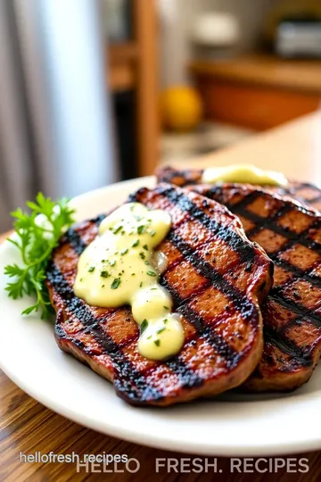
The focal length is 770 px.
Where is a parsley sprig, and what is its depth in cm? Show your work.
Location: (37, 249)
Edge pixels: (23, 313), (47, 197)
Size in the image = √((47 − 23)² + (313 − 197)²) = 118 px
Physical size ≈ 7.7 cm
Distance = focal length × physical size ÷ size in the image = 770 × 7.7 ÷ 118 = 50.2 cm
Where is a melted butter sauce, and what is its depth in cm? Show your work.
Location: (132, 276)
Edge pixels: (112, 213), (159, 358)
Size in the image = √((159 − 112)² + (358 − 213)²) = 152 px
Physical size ≈ 8.6 cm
Distance = focal length × physical size ÷ size in the image = 770 × 8.6 ÷ 152 = 43.6 cm
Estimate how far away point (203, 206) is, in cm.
46.3
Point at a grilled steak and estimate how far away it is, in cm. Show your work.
Location: (196, 292)
Edge pixels: (75, 356), (266, 256)
Size in the image = √((266 − 75)² + (356 − 256)²) = 216 px
Physical size ≈ 11.6 cm
Distance = focal length × physical size ÷ size in the image = 770 × 11.6 ÷ 216 = 41.4 cm
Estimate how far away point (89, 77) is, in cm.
98.4
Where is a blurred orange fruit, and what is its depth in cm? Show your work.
Location: (180, 108)
Edge pixels: (177, 86), (184, 130)
Size in the image = √((184 − 177)² + (130 − 86)²) = 45 px
Physical size ≈ 8.8 cm
Distance = focal length × physical size ÷ size in the image = 770 × 8.8 ÷ 45 = 150.6 cm
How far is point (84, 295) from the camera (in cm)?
44.3
